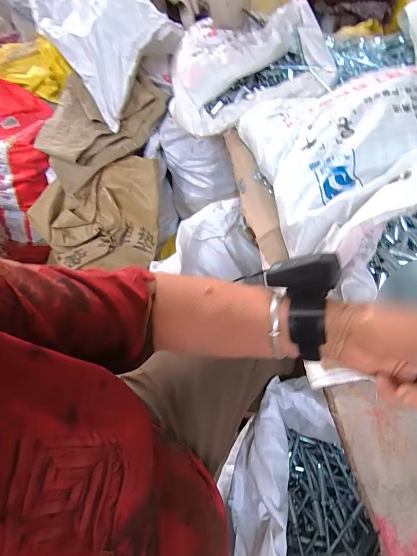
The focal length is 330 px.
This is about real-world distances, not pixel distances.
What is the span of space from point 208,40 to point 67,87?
1.430ft

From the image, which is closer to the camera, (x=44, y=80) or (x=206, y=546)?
(x=206, y=546)

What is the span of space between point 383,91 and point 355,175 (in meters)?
0.162

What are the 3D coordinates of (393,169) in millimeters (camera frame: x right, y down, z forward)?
(249, -141, 405)

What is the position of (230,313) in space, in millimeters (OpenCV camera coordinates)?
(25, 37, 312)

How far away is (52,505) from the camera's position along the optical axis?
0.201m

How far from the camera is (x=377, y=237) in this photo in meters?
0.395

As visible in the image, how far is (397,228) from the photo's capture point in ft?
1.468

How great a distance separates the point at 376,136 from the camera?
440mm

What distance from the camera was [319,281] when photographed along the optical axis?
0.938 feet

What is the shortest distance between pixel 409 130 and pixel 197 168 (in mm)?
603

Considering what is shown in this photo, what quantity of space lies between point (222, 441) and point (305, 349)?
0.220 m

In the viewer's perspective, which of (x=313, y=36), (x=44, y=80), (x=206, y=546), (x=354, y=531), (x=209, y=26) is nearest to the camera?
(x=206, y=546)

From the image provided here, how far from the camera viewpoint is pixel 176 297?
13.18 inches

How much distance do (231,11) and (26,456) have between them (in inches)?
37.99

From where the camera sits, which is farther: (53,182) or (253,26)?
(53,182)

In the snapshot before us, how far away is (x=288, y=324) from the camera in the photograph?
0.299 metres

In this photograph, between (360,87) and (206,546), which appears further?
(360,87)

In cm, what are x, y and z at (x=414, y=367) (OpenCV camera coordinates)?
(18.9, 8.3, 26.1)

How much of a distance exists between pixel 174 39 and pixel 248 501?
106.8 cm

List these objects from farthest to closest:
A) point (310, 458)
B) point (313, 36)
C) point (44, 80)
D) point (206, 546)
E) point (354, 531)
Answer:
point (44, 80)
point (313, 36)
point (310, 458)
point (354, 531)
point (206, 546)

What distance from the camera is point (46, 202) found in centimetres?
94.6

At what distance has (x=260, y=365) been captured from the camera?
0.460m
